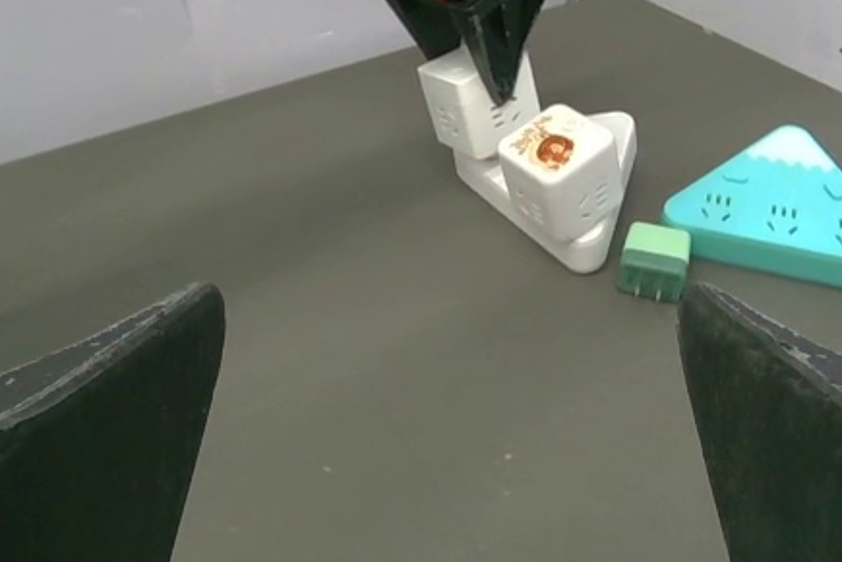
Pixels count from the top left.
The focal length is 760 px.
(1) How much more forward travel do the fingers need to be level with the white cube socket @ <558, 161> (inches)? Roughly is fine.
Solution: 9 in
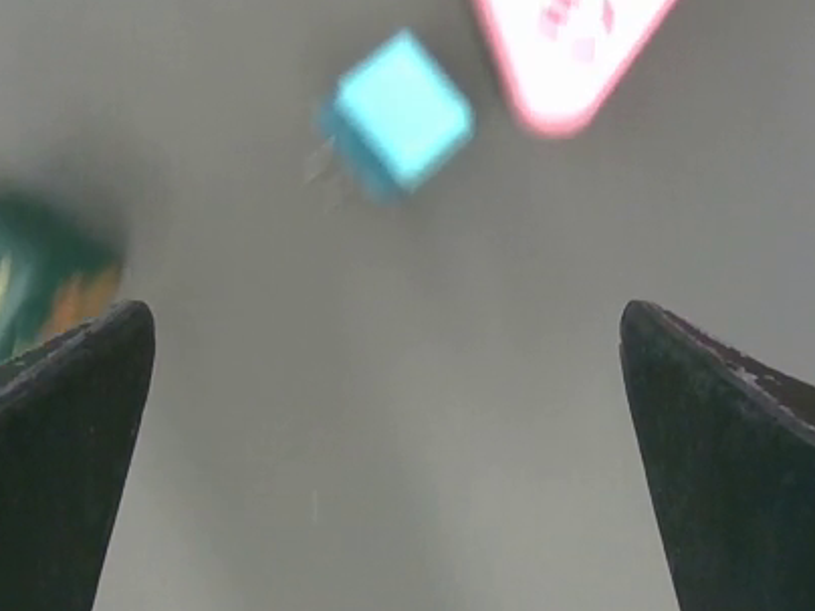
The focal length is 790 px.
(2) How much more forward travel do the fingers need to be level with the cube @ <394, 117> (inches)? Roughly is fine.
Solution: 5 in
